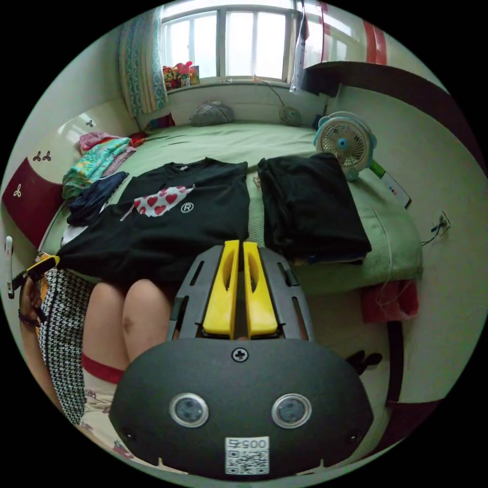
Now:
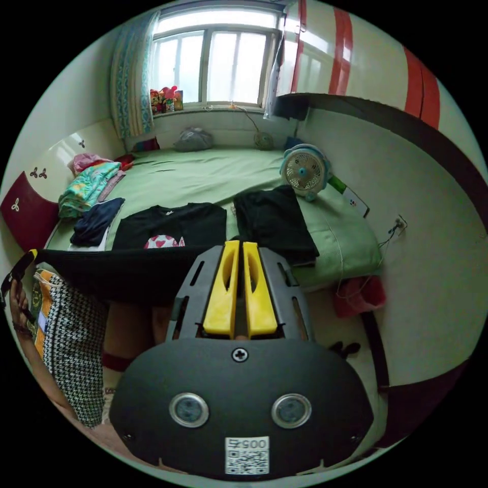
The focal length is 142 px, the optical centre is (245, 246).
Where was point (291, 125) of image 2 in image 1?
[320, 102]
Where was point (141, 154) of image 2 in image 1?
[155, 131]
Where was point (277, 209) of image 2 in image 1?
[319, 181]
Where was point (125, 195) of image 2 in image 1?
[130, 170]
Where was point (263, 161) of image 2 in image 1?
[291, 135]
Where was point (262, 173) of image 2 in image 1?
[291, 145]
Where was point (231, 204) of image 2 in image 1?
[254, 174]
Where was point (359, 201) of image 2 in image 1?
[399, 190]
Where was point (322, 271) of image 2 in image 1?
[369, 270]
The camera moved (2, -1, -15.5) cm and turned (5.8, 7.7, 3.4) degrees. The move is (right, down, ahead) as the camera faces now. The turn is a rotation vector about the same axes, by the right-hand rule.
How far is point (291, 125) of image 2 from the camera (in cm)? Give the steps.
In image 1: (320, 102)
Lens distortion: too large to triangulate
Depth ≈ 134.5 cm
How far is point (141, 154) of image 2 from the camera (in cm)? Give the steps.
In image 1: (155, 131)
Lens distortion: too large to triangulate
Depth ≈ 118.6 cm
